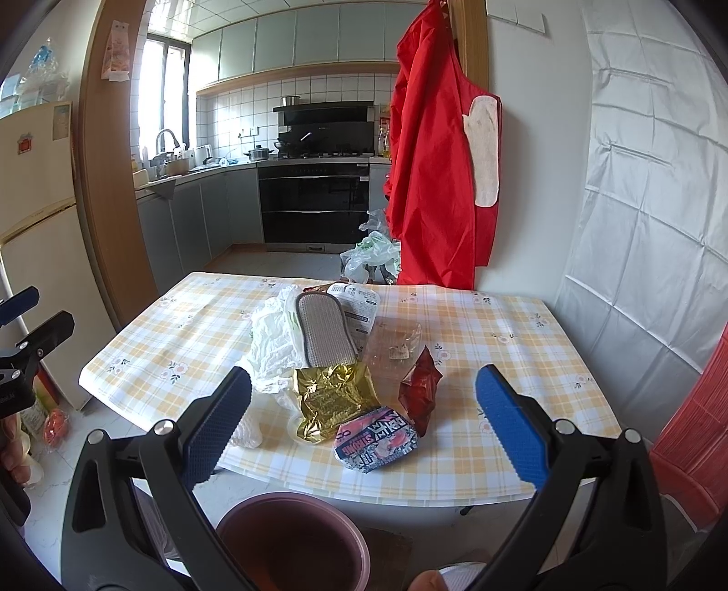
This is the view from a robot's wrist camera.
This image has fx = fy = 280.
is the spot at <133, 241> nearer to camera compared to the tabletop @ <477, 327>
No
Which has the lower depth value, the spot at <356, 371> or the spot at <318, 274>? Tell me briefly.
The spot at <356, 371>.
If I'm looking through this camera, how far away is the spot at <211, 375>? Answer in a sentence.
It's about 48.4cm away.
